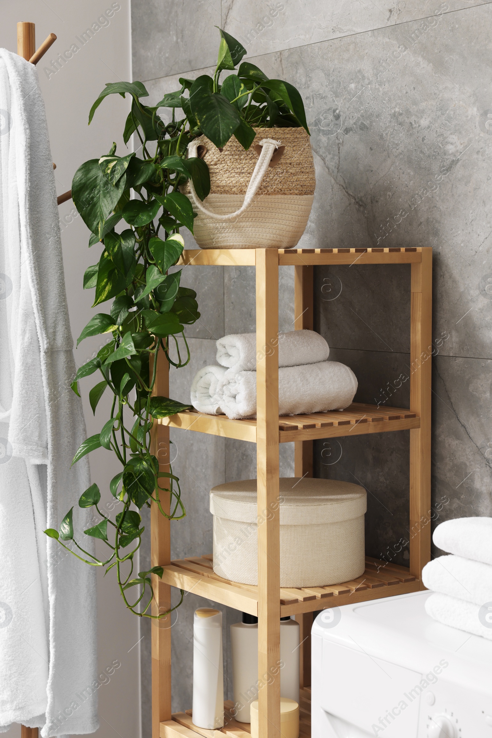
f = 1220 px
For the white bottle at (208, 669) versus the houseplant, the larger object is the houseplant.
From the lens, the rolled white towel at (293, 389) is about 6.8 feet away.
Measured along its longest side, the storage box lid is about 0.9 feet.
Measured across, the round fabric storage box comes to 0.8 feet.
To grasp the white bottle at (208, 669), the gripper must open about 0.2 feet.
